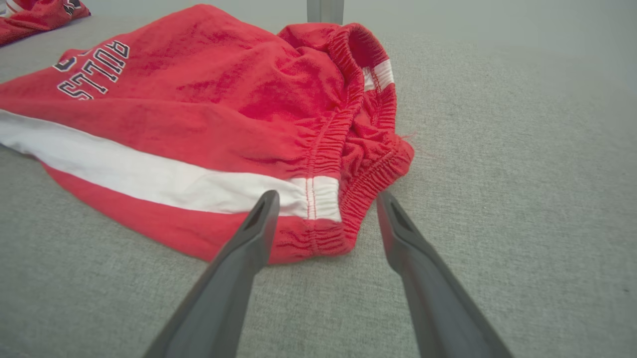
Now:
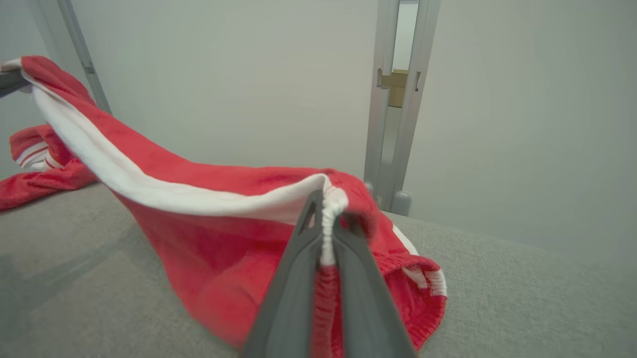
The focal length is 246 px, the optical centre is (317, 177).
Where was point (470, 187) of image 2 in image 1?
[401, 22]
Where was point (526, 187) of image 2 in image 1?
[443, 14]
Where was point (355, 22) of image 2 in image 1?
out of view
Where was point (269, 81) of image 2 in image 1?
out of view
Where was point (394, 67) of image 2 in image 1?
out of view
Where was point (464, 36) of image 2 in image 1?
out of view
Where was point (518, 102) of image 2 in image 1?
out of view
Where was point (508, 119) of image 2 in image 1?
out of view
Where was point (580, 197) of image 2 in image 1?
[481, 18]
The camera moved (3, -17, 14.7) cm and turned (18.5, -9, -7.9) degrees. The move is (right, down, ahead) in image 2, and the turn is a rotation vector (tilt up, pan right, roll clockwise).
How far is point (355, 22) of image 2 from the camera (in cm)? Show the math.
Same point in image 1: out of view, so can't triangulate
Estimated depth ≈ 46.0 cm
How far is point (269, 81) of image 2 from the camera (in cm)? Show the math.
Same point in image 1: out of view, so can't triangulate
Estimated depth ≈ 58.0 cm
